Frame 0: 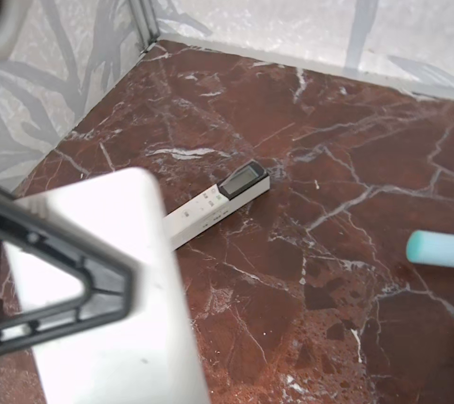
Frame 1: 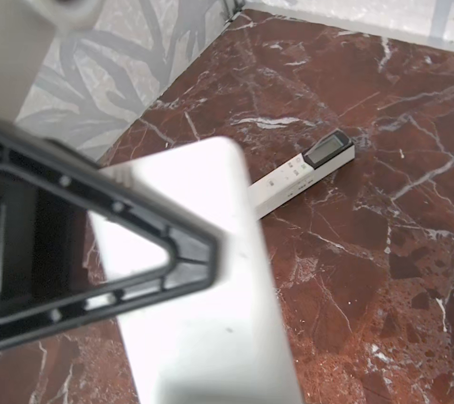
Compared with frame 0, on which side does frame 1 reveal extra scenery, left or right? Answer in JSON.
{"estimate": "left"}
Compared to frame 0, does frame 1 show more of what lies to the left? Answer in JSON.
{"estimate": "yes"}
